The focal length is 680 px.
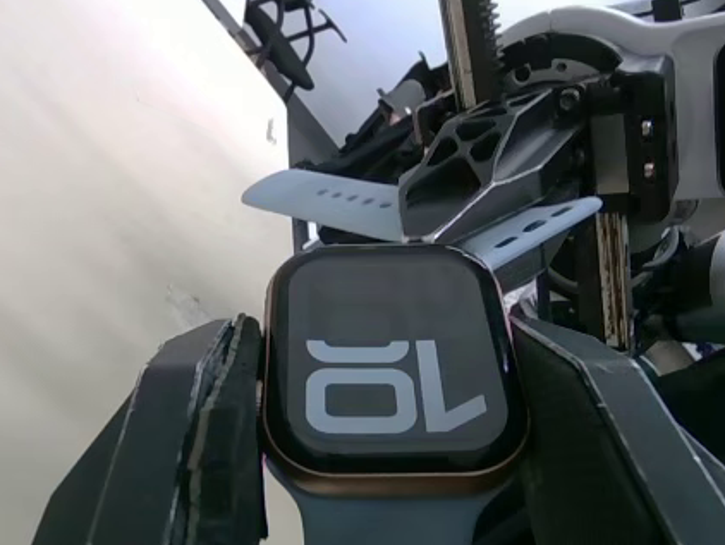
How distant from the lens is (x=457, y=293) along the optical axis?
0.331 feet

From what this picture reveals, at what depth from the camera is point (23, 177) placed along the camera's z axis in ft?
0.837

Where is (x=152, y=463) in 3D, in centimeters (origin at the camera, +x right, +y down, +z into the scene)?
(-2.0, 1.8, 6.2)

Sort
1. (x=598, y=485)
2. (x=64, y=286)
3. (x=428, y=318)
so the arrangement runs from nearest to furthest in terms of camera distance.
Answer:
(x=598, y=485) → (x=428, y=318) → (x=64, y=286)

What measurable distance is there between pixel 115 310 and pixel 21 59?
139 mm

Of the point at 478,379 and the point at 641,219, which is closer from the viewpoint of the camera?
the point at 478,379

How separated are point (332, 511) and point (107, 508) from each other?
0.033m

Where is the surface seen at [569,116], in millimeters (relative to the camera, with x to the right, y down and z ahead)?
(46, -35, 155)

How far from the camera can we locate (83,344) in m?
0.226

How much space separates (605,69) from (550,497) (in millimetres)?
121

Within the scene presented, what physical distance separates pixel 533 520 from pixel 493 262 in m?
0.045

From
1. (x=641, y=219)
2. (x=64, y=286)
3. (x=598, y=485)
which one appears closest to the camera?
(x=598, y=485)

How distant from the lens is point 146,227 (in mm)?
318

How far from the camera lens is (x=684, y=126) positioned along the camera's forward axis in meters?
0.166

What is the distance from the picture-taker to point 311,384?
3.46 inches

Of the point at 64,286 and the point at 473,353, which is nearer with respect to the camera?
the point at 473,353

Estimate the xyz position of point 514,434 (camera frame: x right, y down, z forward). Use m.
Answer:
(0.019, 0.020, 0.084)

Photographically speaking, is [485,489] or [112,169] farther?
[112,169]

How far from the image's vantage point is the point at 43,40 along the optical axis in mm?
341

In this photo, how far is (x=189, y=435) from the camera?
0.067 m

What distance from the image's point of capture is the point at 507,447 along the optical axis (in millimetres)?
82

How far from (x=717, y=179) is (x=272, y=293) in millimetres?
118

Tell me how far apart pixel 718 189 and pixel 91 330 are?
0.198m
